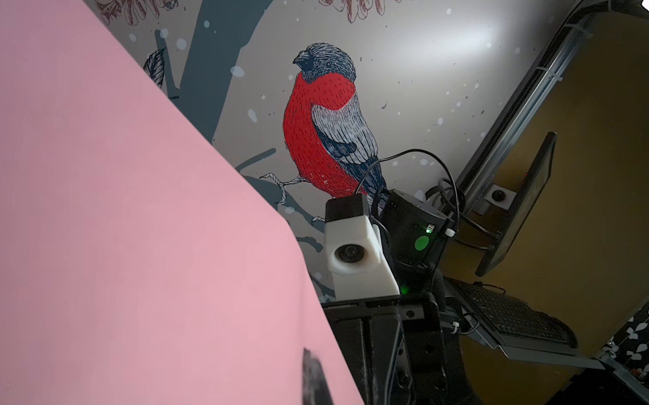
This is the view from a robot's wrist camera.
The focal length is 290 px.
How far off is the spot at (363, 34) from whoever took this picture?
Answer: 535 mm.
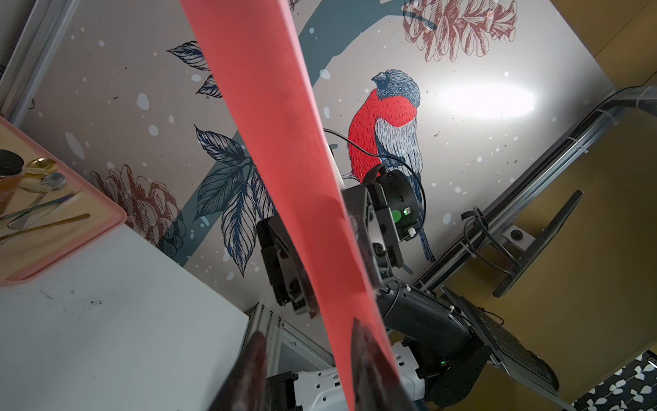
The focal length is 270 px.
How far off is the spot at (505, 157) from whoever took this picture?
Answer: 657 mm.
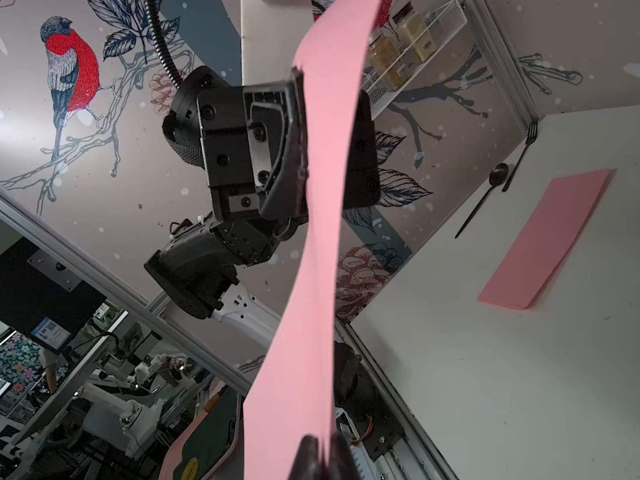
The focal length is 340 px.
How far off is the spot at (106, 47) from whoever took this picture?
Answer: 689 mm.
